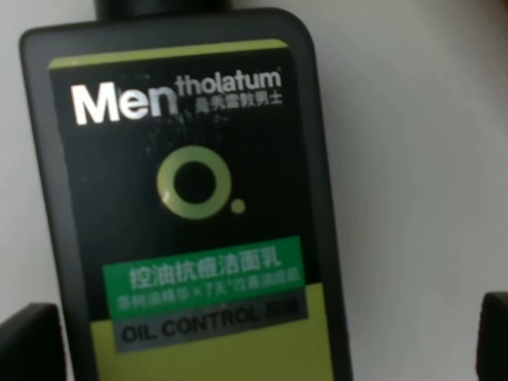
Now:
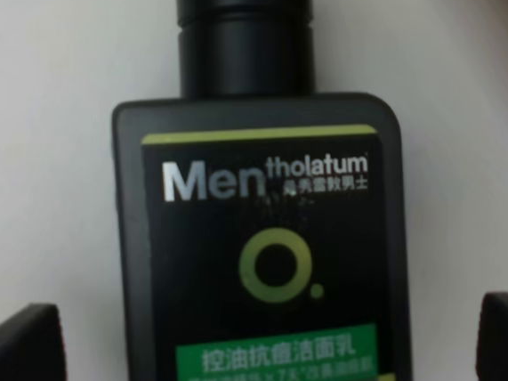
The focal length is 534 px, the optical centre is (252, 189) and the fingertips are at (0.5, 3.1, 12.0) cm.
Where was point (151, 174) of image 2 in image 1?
[60, 98]
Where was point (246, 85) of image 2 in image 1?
[156, 4]
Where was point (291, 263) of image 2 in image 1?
[210, 180]
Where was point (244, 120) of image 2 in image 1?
[152, 37]
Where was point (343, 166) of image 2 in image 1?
[256, 81]
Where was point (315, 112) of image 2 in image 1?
[224, 28]
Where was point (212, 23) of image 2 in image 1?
out of view
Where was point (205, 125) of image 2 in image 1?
[113, 46]
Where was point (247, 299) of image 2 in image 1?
[168, 216]
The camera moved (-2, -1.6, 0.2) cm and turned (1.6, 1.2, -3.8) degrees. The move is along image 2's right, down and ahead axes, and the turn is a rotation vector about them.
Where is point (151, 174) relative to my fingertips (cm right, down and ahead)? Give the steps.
Same point in image 1: (60, 98)
Lens distortion: small
With the camera's turn undone = (60, 98) rotated by (-1.6, -1.2, 3.8) degrees = (54, 100)
Disparity in x = 54 - 151 = -97 px
Pixels from centre = 54 - 252 = -198 px
Depth = (focal length · move right - pixels from centre · move ahead) / disparity = (534 · (-2) - (-198) · 0.2) / (-97) = (-1068 - (-39.6)) / (-97) = -1028.4 / (-97) = 10.6 cm
Right of the camera = (x - centre x) · depth / focal length = (151 - 252) · 10.6 / 534 = -2.0 cm
Down from the camera = (y - centre y) · depth / focal length = (174 - 189) · 10.6 / 534 = -0.3 cm
From the fingertips = (right, down, depth) - fingertips = (-2.0, -0.3, 10.6) - (0.5, 3.1, 12.0) = (-2.5, -3.4, -1.4) cm
Between the fingers? no
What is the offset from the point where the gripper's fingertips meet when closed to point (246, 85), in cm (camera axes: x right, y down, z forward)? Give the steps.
Same point in image 1: (156, 4)
Lens distortion: small
With the camera's turn undone = (156, 4) rotated by (-1.6, -1.2, 3.8) degrees = (157, 14)
Disparity in x = 157 - 246 = -89 px
Pixels from centre = 157 - 252 = -95 px
Depth = (focal length · move right - pixels from centre · move ahead) / disparity = (534 · (-2) - (-95) · 0.2) / (-89) = (-1068 - (-19)) / (-89) = -1049 / (-89) = 11.8 cm
Right of the camera = (x - centre x) · depth / focal length = (246 - 252) · 11.8 / 534 = -0.1 cm
Down from the camera = (y - centre y) · depth / focal length = (85 - 189) · 11.8 / 534 = -2.3 cm
From the fingertips = (right, down, depth) - fingertips = (-0.1, -2.3, 11.8) - (0.5, 3.1, 12.0) = (-0.6, -5.4, -0.2) cm
Between the fingers? no
